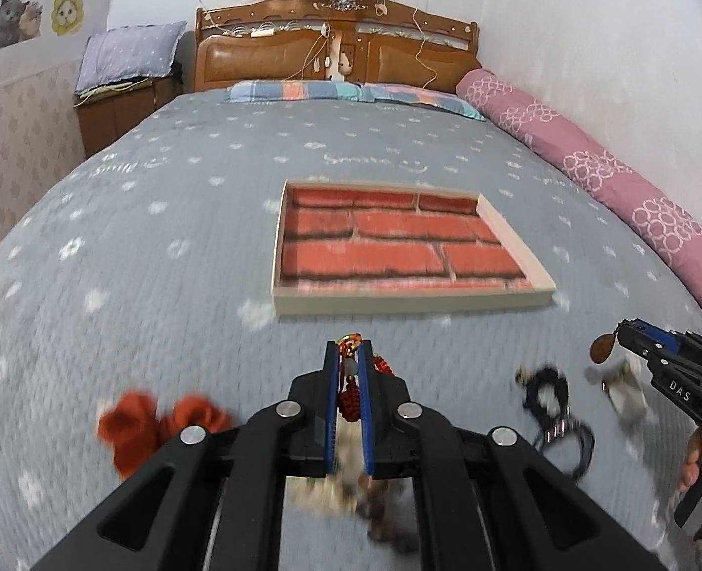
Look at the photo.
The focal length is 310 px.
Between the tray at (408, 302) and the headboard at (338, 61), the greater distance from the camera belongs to the headboard.
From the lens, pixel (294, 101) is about 116.1 centimetres away.
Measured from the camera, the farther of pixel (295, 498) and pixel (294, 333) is pixel (294, 333).
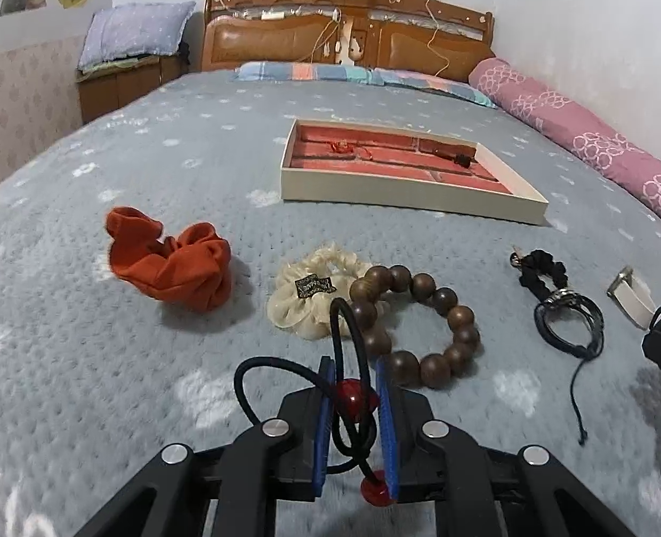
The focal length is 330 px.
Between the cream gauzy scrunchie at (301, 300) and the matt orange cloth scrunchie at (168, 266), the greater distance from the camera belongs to the cream gauzy scrunchie.
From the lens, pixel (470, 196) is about 34.6 centimetres away.
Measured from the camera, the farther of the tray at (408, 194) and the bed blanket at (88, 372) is the tray.
